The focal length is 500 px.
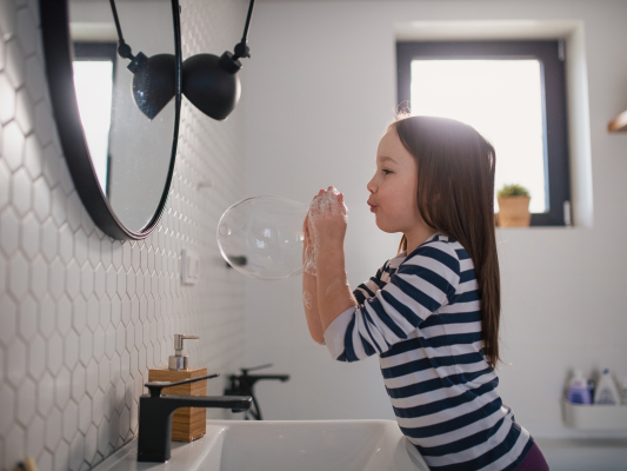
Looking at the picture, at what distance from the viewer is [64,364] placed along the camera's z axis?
22.0 inches

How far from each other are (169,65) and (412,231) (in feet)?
1.67

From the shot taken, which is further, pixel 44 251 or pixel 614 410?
pixel 614 410

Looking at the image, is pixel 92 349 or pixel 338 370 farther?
pixel 338 370

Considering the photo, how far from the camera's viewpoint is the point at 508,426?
0.79 meters

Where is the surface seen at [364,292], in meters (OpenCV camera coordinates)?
(0.10, 0.11, 0.95)

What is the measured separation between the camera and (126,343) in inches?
28.8

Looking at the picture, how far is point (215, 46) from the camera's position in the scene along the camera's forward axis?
142 cm

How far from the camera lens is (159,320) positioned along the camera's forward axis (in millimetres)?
876

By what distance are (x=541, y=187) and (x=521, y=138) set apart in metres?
0.23

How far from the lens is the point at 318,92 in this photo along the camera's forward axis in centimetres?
200

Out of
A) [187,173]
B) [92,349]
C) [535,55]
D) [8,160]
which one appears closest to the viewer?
[8,160]

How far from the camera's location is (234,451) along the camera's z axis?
815 mm

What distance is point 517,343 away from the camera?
6.27ft

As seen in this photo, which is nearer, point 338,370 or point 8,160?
point 8,160

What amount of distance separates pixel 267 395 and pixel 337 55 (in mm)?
1346

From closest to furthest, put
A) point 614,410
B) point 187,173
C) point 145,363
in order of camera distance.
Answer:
point 145,363 → point 187,173 → point 614,410

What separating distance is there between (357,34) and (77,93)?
1675mm

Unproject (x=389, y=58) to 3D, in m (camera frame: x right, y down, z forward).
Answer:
(0.30, -0.71, 2.01)

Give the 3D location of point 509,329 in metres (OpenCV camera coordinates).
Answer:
(0.74, 0.35, 1.91)

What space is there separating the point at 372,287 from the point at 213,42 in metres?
0.85

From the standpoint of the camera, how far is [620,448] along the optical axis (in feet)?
5.86

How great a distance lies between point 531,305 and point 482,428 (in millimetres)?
1306
